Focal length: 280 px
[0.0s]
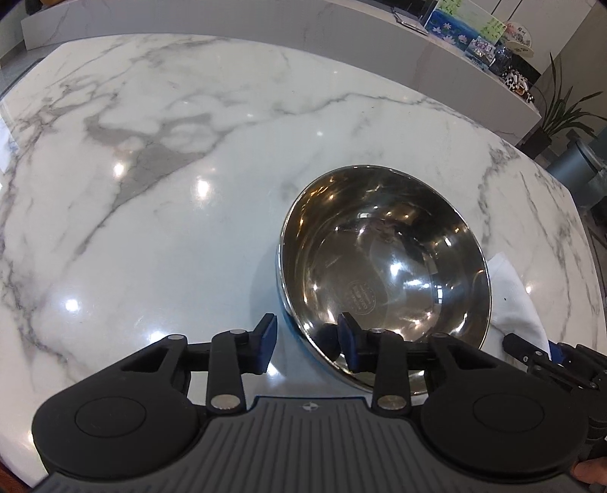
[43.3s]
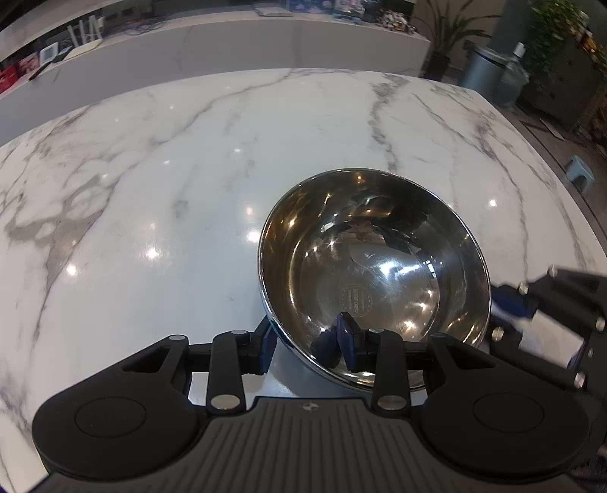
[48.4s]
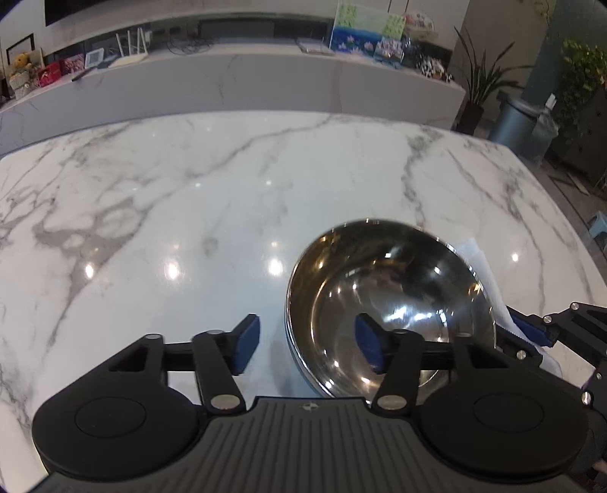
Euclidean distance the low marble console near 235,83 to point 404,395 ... 1371 mm
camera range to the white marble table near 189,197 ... 269 mm
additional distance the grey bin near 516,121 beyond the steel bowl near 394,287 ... 1062 mm
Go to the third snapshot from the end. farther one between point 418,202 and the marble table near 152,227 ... The marble table near 152,227
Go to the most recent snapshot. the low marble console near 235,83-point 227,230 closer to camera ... Point 227,230
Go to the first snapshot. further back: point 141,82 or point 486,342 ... Point 141,82
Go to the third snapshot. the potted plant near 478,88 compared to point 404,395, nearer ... Point 404,395
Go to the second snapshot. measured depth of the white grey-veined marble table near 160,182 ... 232 mm
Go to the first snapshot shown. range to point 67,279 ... 149 mm
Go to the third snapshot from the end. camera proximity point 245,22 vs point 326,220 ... Point 326,220
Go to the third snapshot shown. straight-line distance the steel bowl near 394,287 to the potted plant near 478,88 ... 1795 mm
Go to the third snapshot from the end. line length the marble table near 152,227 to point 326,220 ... 128 mm
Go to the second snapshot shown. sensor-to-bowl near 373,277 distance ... 163 mm
